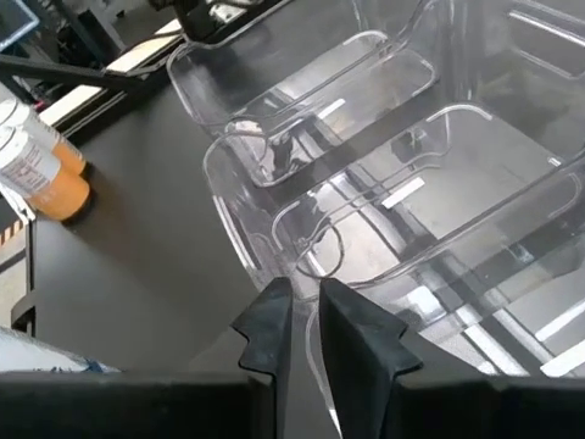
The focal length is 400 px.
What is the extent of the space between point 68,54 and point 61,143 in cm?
260.4

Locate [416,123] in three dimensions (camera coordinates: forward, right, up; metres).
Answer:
(0.396, 0.120, 0.094)

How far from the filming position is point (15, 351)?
9.70 inches

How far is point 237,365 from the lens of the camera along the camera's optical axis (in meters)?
0.060

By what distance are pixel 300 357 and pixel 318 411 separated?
1.61 inches

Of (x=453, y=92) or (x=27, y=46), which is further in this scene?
(x=27, y=46)

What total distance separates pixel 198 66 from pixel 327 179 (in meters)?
0.230

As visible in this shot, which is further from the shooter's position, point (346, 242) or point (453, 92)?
point (453, 92)

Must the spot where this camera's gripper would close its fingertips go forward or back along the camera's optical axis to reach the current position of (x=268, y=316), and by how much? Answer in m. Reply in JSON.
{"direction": "back", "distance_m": 0.031}

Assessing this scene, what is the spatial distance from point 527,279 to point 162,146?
1.448 feet

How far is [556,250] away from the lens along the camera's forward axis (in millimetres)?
289

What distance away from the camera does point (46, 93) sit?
2451 millimetres

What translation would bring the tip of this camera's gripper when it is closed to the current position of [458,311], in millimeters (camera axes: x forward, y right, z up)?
(179, 114, -46)

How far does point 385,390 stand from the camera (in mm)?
62

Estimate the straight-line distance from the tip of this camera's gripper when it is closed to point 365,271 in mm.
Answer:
229

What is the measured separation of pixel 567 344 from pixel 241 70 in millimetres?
443

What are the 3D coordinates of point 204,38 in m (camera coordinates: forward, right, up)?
(0.615, -0.140, 0.285)

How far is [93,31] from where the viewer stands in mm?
2553

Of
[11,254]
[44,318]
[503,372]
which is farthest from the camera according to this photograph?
[11,254]

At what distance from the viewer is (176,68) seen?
458 mm

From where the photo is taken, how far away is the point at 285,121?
0.464 metres

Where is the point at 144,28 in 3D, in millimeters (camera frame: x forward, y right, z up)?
(2545, -977, 1257)

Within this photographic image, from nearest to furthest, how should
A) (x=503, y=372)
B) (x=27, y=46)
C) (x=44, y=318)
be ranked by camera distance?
1. (x=503, y=372)
2. (x=44, y=318)
3. (x=27, y=46)

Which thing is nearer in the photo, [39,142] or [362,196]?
[362,196]

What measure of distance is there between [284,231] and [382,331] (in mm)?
306

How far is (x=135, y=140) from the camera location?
55.9cm

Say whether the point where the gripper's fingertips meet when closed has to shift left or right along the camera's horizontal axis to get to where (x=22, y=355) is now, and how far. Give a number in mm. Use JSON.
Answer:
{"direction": "left", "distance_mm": 184}
